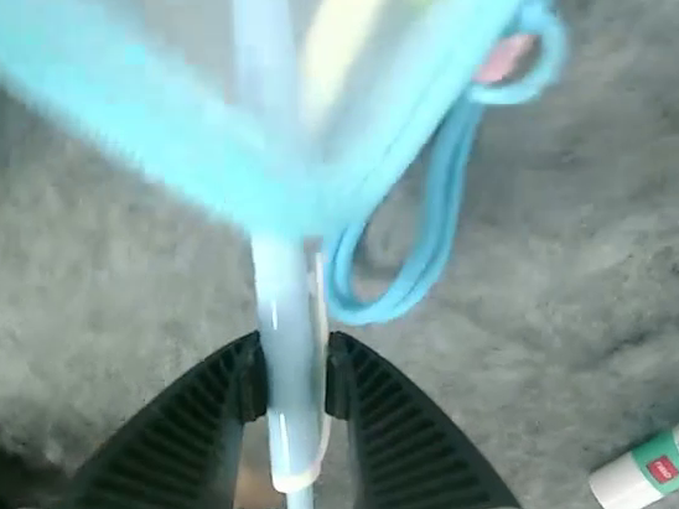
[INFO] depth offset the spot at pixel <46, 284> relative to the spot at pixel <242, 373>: 3.6 inches
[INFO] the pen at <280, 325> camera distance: 4.9 inches
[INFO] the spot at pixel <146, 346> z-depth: 8.6 inches
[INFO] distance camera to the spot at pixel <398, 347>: 8.4 inches
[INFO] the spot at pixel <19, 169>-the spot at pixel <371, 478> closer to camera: The spot at pixel <371, 478>
